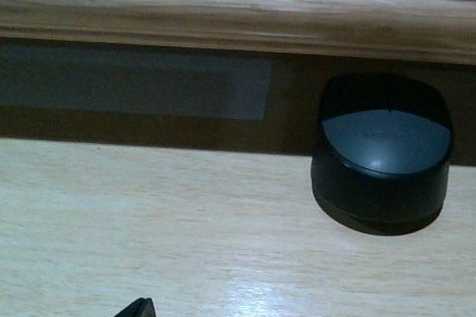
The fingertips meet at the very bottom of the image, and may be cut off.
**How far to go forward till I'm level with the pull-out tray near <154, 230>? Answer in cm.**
8.3 cm

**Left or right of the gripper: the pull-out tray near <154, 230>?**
Left

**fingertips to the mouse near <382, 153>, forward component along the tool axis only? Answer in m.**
0.087 m

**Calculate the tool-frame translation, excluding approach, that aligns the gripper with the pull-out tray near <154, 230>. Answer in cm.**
Left: 6.5 cm, then down: 3.1 cm

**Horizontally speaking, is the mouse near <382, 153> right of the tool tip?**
Yes

